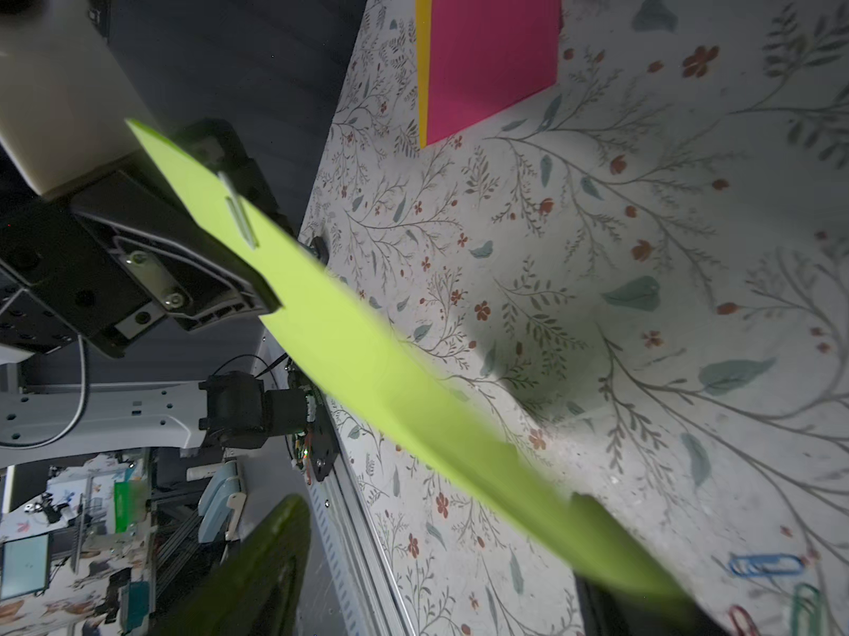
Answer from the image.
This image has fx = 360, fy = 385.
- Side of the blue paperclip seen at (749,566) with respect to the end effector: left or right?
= right
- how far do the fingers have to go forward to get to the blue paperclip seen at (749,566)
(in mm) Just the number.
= 38
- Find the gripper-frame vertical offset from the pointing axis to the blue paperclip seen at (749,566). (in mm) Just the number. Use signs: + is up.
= -86
